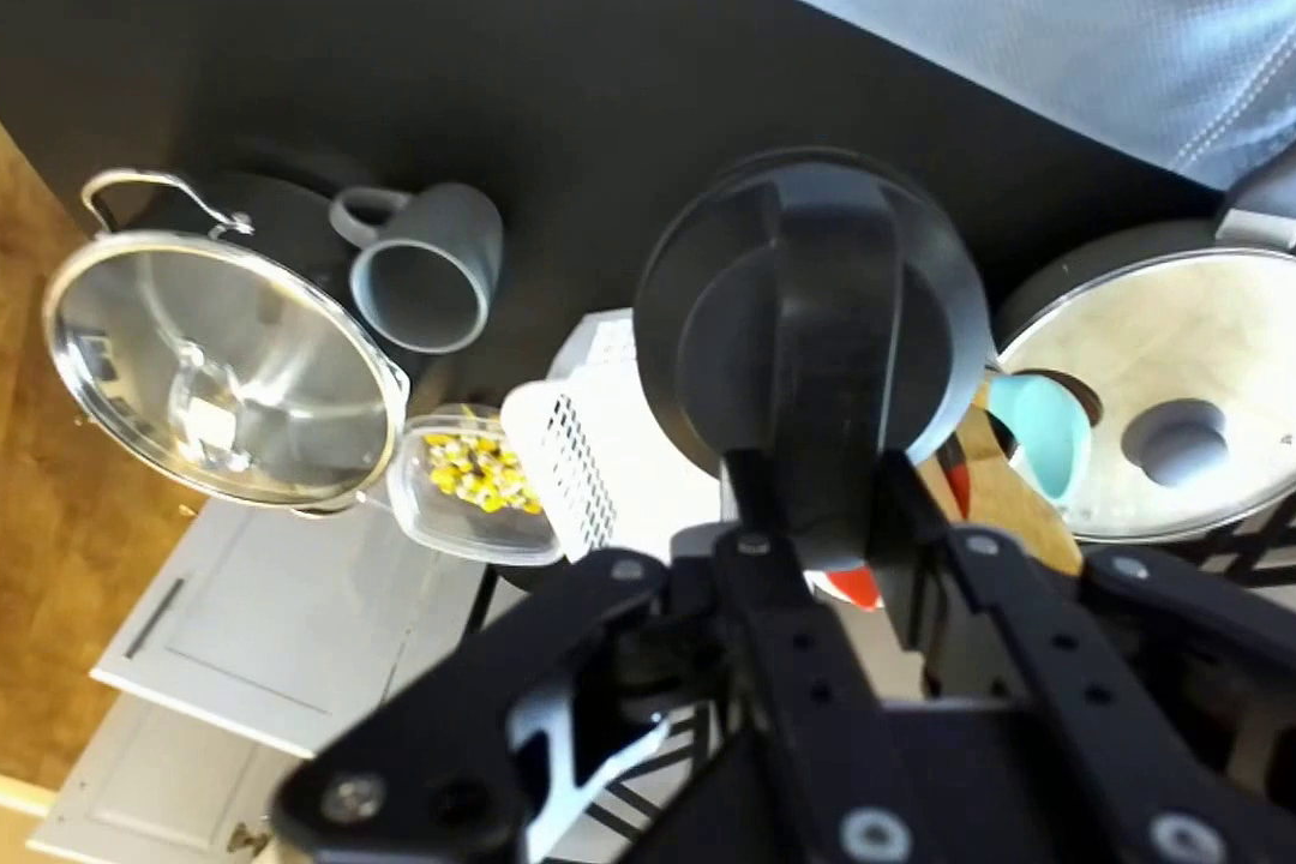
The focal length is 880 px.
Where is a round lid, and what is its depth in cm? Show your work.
Pixel: (720, 324)
Endpoints: (708, 468), (913, 188)
Span in the image = sqrt((913 - 708)^2 + (468 - 188)^2) = 347 px
True span ≈ 6.6 cm
Depth = focal length * true span / span in the image = 880 * 6.6 / 347 = 16.7 cm
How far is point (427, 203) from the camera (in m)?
0.592
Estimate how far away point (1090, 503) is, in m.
0.678
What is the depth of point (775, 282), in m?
0.157
